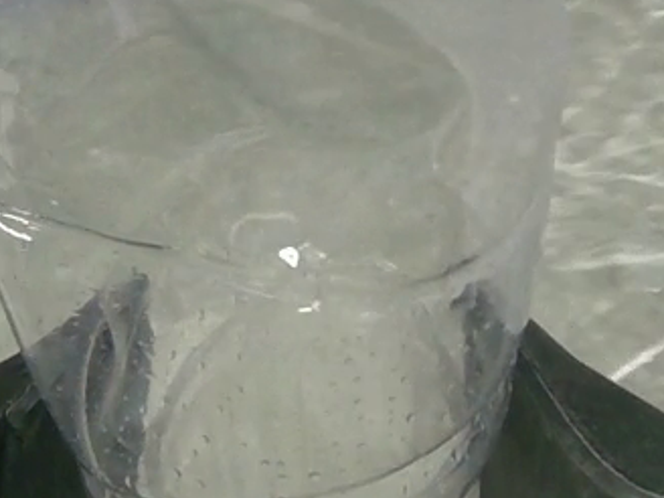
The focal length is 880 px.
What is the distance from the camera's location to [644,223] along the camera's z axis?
53.7cm

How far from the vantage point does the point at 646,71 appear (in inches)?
22.75

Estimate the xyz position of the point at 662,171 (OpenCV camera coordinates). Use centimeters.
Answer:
(20.9, -4.9, 54.8)

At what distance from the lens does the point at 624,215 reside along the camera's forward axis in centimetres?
54.1

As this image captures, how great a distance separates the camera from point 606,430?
0.087 metres

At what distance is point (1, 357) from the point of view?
584 mm

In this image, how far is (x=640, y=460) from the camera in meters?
0.077

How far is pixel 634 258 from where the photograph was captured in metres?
0.529

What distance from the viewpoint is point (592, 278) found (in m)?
0.530

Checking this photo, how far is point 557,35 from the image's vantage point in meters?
0.604
